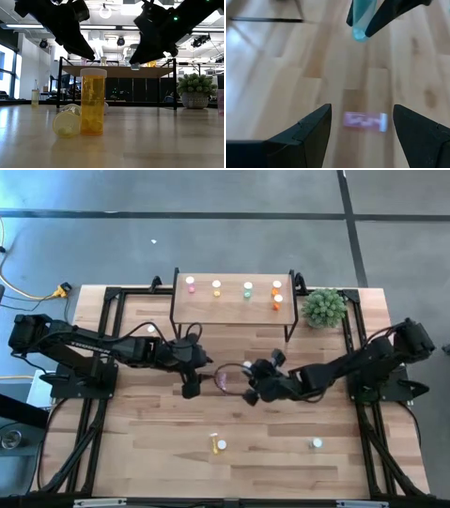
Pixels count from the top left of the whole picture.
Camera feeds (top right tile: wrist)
how far away is the pink bottle @ 364,120 from the camera in this shot
A rough figure will do. Answer: Around 239 millimeters.
how far away is pixel 285,36 from the camera in this shot
A rough figure will do. Answer: Around 358 millimeters.
how far away is pixel 447,89 from the camera in this shot
A rough figure will do. Answer: Around 248 millimeters.
how far away is pixel 383,62 from the camera in this shot
A rough figure will do. Answer: Around 291 millimeters.
how far away is pixel 268,49 from the camera in this shot
A rough figure will do. Answer: Around 342 millimeters.
